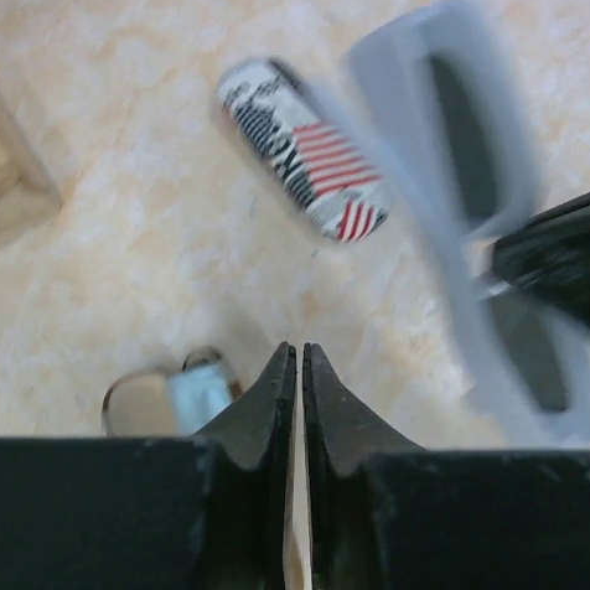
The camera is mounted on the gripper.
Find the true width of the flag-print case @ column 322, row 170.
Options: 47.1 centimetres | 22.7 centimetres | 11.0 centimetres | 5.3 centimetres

5.3 centimetres

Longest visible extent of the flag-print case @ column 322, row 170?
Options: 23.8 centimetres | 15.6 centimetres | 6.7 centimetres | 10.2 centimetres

15.6 centimetres

